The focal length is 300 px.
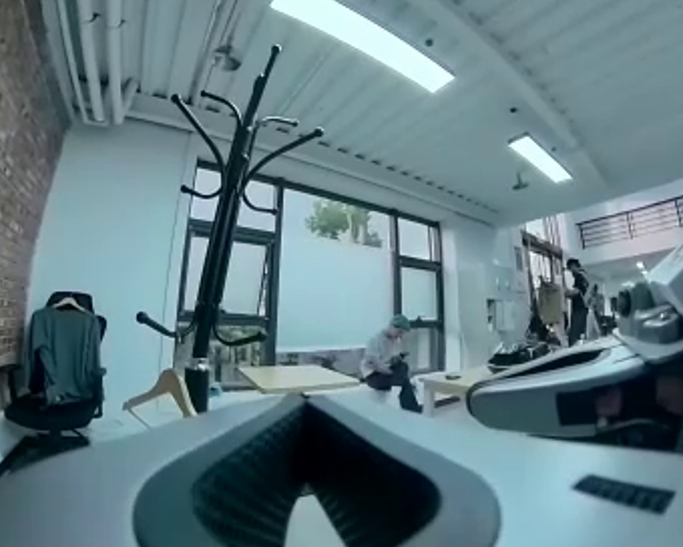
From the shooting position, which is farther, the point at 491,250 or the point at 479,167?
the point at 491,250

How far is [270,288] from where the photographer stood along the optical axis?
300.3 centimetres

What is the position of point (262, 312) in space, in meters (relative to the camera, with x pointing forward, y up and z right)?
(2.963, -0.401, -0.792)

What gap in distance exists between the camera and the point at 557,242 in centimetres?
464.4

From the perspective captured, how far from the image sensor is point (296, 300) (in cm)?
313.7

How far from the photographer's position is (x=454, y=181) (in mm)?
3970

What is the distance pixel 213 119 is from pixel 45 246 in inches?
70.77

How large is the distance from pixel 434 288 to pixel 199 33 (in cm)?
419.9

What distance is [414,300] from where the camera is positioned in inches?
165.43

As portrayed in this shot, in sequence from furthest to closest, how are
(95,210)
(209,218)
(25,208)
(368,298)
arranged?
(368,298) > (209,218) > (95,210) > (25,208)

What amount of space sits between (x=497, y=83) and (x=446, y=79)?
817 millimetres

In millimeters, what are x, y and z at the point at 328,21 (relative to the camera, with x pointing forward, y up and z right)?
(1261, 1287, -35)

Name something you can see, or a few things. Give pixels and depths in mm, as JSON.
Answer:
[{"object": "rack", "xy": [228, 248], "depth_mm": 612}]

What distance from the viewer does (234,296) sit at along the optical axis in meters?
2.809

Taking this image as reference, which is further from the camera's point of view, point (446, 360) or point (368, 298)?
point (446, 360)

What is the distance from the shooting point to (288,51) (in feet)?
6.075

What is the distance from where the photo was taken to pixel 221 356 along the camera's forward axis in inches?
107.23

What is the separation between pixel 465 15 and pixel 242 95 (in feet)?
6.076
